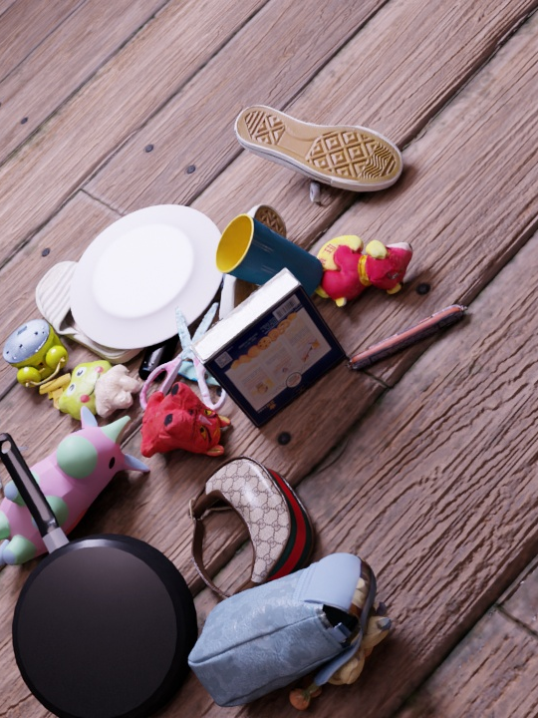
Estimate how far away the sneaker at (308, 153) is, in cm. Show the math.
Opposite edges: (233, 129), (403, 166)
True span across the line of sight ~ 24.1 cm
Apparent span = sqrt((403 - 233)**2 + (166 - 129)**2) = 174 px
Focal length ~ 910 px
Depth = focal length * true span / apparent span = 910 * 24.1 / 174 = 126.0 cm
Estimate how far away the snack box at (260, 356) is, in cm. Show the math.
Opposite edges: (222, 388), (317, 309)
True span across the line of sight ~ 14.5 cm
Apparent span = sqrt((317 - 222)**2 + (388 - 309)**2) = 124 px
Depth = focal length * true span / apparent span = 910 * 14.5 / 124 = 106.4 cm
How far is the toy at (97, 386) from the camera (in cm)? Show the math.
Opposite edges: (64, 389), (139, 389)
True span across the line of sight ~ 10.3 cm
Apparent span = 139 - 64 = 75 px
Depth = focal length * true span / apparent span = 910 * 10.3 / 75 = 125.0 cm
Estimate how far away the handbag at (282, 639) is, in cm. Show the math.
Opposite edges: (188, 664), (376, 586)
True span across the line of sight ~ 19.6 cm
Apparent span = sqrt((376 - 188)**2 + (664 - 586)**2) = 204 px
Depth = focal length * true span / apparent span = 910 * 19.6 / 204 = 87.4 cm
